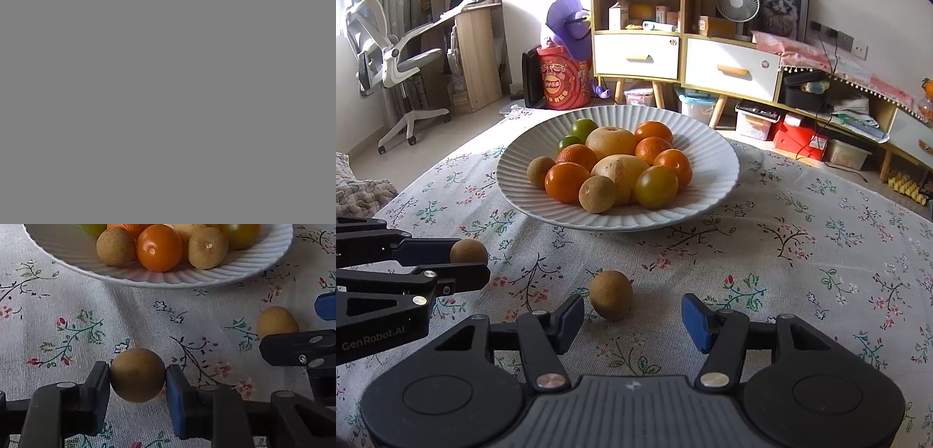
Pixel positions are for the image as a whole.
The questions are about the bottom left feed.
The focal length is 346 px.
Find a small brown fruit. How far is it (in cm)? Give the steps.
Location: (138, 375)
Edge pixels: (138, 347), (138, 403)
Size in the image = 403 − 347 = 56 px
Physical size ≈ 2.4 cm
Depth = focal length × physical size / size in the image = 346 × 2.4 / 56 = 14.8 cm
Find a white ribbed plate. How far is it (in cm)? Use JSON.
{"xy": [268, 247], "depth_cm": 22.5}
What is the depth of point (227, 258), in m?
0.230
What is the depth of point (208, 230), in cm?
20.9
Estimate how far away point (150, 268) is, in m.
0.208
